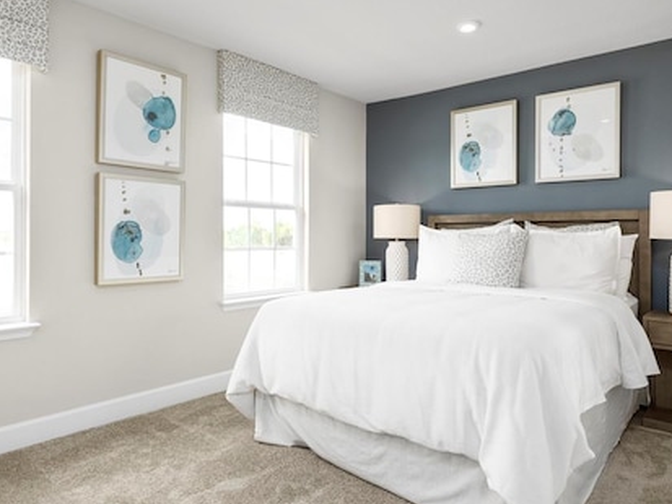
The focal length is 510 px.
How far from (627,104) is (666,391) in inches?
76.7

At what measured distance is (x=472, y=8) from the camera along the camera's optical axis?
3016 mm

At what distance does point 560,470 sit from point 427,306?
94 cm

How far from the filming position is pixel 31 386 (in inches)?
107

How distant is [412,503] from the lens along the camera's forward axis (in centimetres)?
218

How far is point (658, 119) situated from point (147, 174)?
3480 mm

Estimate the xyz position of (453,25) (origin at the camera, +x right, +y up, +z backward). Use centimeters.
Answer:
(74, 145, -325)

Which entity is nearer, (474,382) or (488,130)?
(474,382)

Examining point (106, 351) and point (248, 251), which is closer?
point (106, 351)

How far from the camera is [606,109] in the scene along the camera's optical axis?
3764 mm

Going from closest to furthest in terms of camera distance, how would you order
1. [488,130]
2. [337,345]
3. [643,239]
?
[337,345]
[643,239]
[488,130]

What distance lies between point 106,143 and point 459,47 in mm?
2496

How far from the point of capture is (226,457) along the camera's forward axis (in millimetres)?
2590

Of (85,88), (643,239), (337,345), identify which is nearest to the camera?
(337,345)

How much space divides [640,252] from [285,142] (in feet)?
9.17

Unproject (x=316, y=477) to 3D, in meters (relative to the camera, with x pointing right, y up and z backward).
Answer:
(-0.10, -1.05, -2.40)

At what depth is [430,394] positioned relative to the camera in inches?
80.1

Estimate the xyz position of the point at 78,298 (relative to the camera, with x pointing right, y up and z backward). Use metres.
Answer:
(-1.52, -0.27, -2.92)

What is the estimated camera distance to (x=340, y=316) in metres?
2.45

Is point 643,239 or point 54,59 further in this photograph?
point 643,239

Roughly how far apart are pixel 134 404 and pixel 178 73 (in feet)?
7.20

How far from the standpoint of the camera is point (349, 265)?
16.4 ft

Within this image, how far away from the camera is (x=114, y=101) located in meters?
3.02
